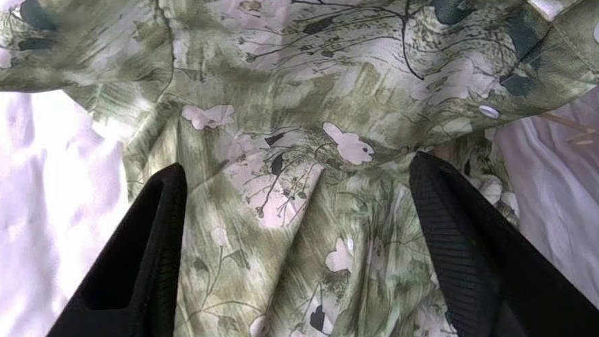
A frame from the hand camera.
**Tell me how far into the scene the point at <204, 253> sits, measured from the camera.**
~0.392m

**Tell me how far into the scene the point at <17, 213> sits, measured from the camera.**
~0.344m

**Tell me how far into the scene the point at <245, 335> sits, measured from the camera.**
~0.376m

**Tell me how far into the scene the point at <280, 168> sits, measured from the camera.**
~0.446m

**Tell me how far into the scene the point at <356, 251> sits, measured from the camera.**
~0.433m

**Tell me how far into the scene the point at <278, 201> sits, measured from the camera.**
~0.434m

